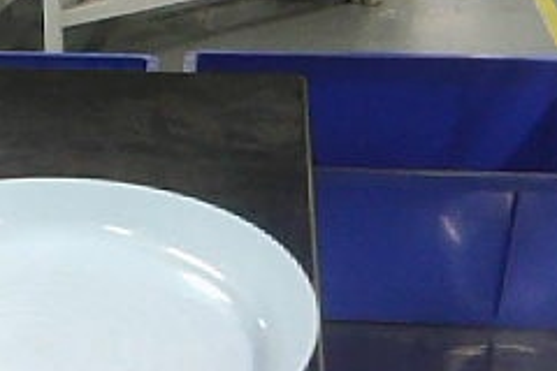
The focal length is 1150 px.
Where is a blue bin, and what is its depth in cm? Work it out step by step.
Pixel: (495, 191)
Edges: (433, 322), (438, 56)
Apparent span = sqrt((438 - 433)**2 + (322 - 56)**2) = 266 px
Actual span ~ 25.5 cm
Distance = focal length * actual span / apparent span = 1150 * 25.5 / 266 = 110.2 cm
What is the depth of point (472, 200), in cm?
103.3
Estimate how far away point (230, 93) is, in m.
0.57
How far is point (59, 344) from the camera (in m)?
0.37
